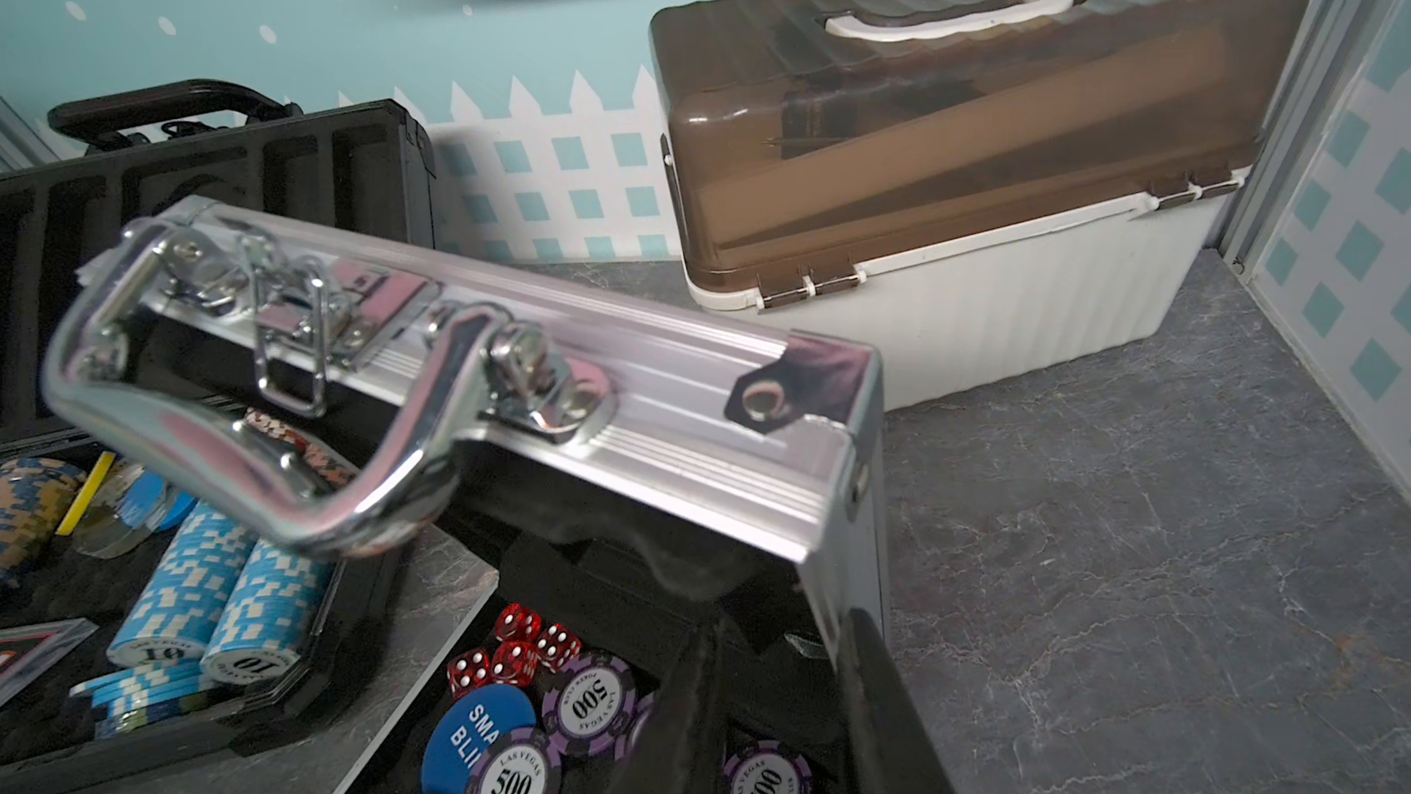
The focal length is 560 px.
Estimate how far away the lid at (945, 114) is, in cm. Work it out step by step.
Actual span ≈ 31.3 cm
Edge pixels: (668, 165), (1286, 53)
Apparent span = √((1286 - 668)² + (165 - 53)²) = 628 px
Distance = focal length · actual span / apparent span = 560 · 31.3 / 628 = 27.9 cm
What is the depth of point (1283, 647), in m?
0.27
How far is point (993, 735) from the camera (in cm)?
25.4
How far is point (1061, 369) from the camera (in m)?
0.40
